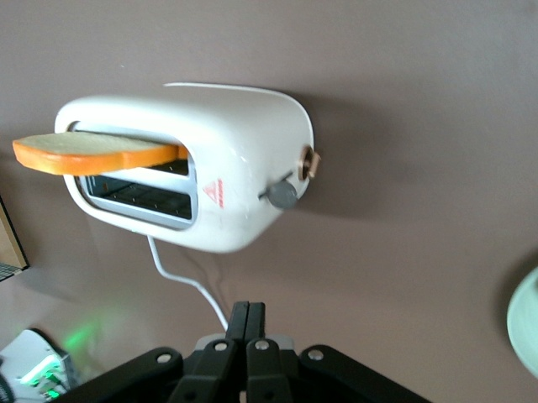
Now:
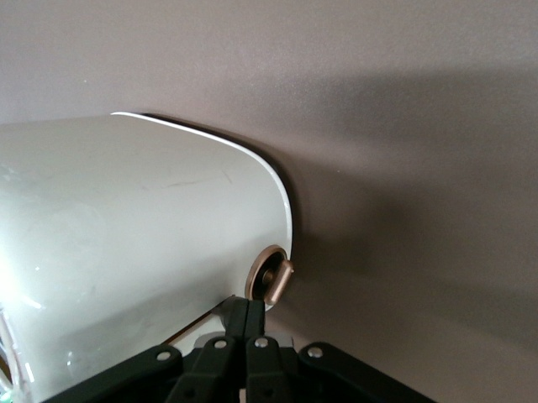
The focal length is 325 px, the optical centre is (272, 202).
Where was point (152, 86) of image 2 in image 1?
[193, 62]
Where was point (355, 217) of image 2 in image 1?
[348, 125]
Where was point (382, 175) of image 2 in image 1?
[361, 98]
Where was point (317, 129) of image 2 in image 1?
[321, 77]
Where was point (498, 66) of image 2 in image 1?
[413, 33]
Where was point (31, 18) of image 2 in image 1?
[60, 16]
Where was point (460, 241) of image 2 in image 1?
[405, 126]
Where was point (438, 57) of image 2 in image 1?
[385, 30]
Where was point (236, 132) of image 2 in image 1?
[266, 86]
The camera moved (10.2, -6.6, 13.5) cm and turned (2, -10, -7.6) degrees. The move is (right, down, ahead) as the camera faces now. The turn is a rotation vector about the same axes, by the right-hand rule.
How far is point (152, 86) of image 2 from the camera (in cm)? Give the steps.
Same point in image 1: (193, 62)
Lens distortion: small
Corrected for the turn = (193, 62) rotated by (-2, 10, 7.6) degrees = (269, 73)
Disparity in x = 269 - 152 = 117 px
Pixels from centre = 269 - 272 = -3 px
Depth = (focal length · move right - pixels from centre · move ahead) / disparity = (325 · 10.2 - (-3) · 13.5) / 117 = (3315 - (-40.5)) / 117 = 3355.5 / 117 = 28.7 cm
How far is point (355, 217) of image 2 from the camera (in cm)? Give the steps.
Same point in image 1: (348, 125)
Lens distortion: small
Corrected for the turn = (348, 125) rotated by (-2, 10, 7.6) degrees = (420, 148)
Disparity in y = 148 - 217 = -69 px
Pixels from centre = 148 - 202 = -54 px
Depth = (focal length · move down - pixels from centre · move ahead) / disparity = (325 · (-6.6) - (-54) · 13.5) / (-69) = (-2145 - (-729)) / (-69) = -1416 / (-69) = 20.5 cm
